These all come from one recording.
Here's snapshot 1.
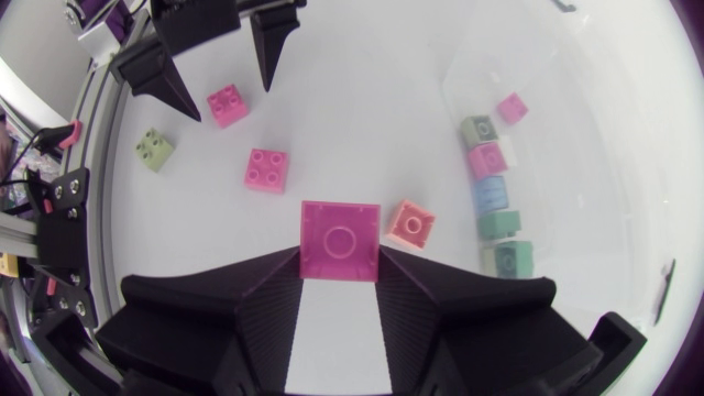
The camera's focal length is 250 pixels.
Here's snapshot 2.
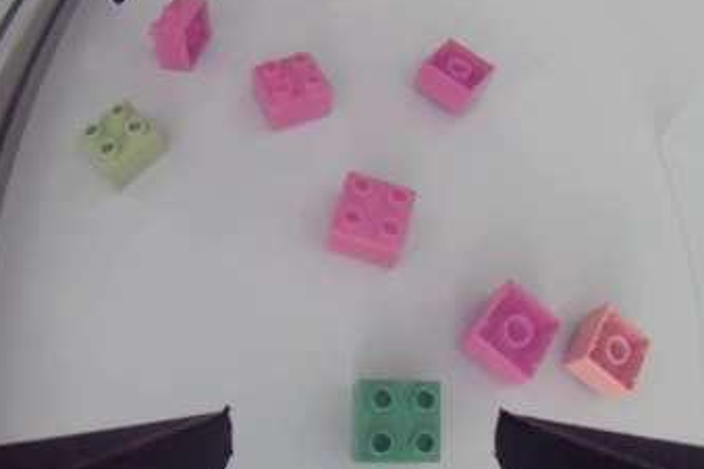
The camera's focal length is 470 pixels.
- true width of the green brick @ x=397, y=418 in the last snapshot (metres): 0.032
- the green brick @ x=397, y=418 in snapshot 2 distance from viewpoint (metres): 0.172
